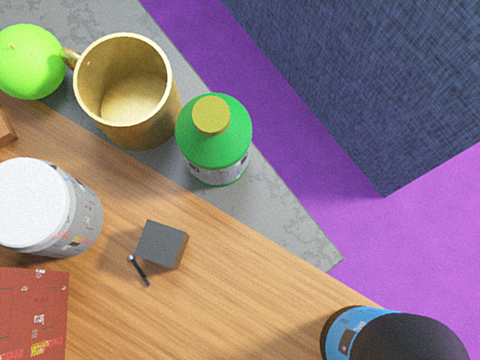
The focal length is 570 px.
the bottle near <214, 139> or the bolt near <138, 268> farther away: the bolt
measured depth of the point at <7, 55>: 54.2 centimetres
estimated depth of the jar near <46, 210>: 45.6 centimetres
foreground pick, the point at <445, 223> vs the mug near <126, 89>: the mug near <126, 89>
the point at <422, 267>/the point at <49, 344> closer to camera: the point at <49, 344>
